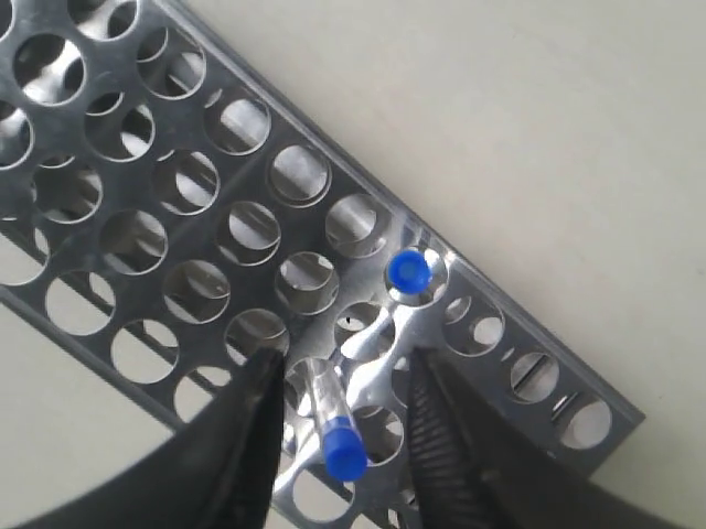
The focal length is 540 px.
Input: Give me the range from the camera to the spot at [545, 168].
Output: 0.271 metres
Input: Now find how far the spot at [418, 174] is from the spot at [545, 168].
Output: 0.063 metres
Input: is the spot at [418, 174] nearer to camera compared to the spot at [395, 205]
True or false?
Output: false
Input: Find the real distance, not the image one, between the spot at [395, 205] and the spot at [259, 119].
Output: 0.052 metres
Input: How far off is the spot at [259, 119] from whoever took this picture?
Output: 0.177 metres
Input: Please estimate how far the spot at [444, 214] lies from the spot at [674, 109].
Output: 0.124 metres
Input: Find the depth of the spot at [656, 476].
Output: 0.293 metres
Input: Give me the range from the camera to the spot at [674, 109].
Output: 0.270 metres
